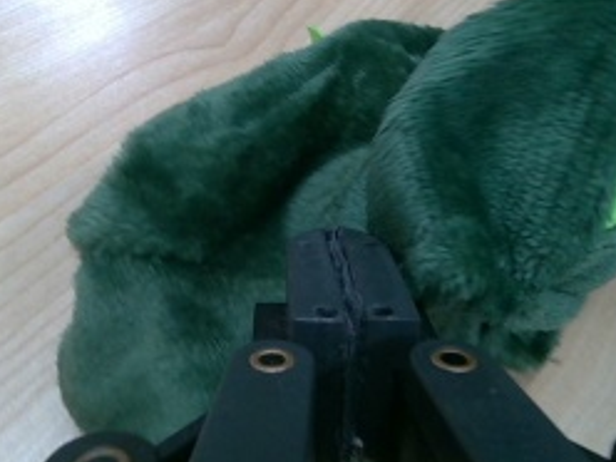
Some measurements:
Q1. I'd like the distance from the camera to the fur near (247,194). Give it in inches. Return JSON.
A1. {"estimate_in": 4.9}

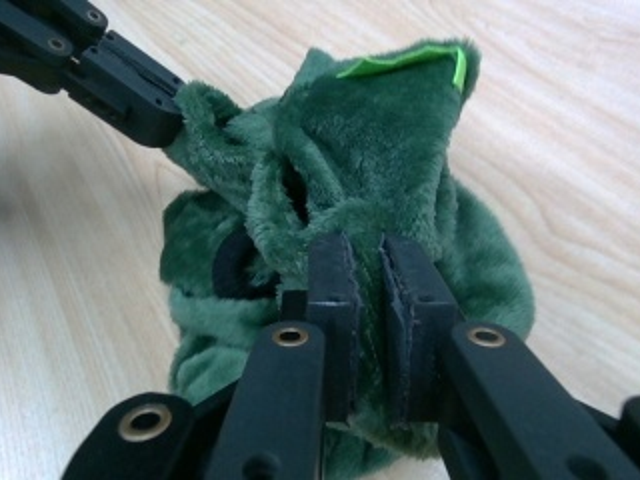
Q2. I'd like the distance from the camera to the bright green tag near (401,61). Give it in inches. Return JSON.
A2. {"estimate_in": 4.7}

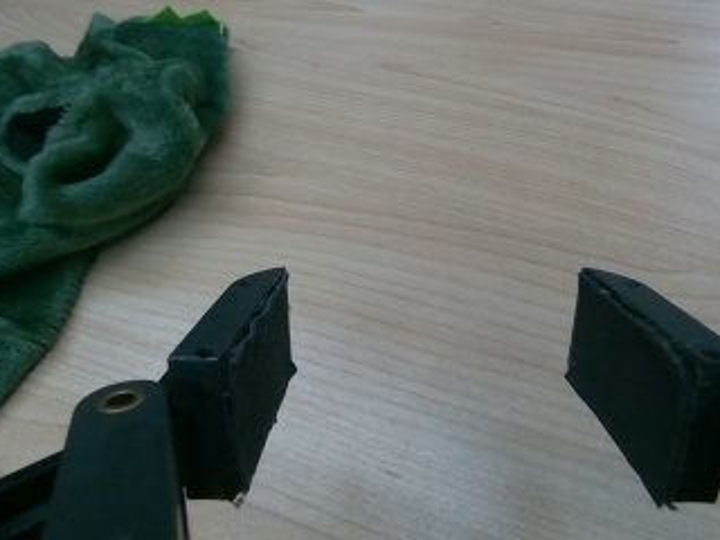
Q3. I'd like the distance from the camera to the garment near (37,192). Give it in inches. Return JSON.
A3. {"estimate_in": 6.7}

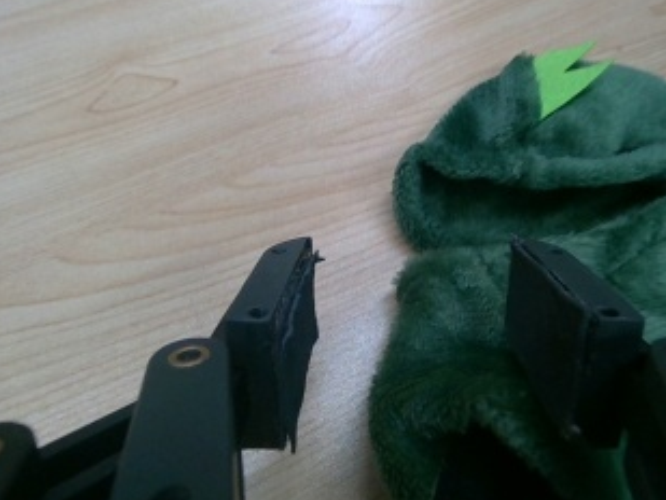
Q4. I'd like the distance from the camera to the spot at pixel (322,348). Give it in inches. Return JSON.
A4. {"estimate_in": 5.2}

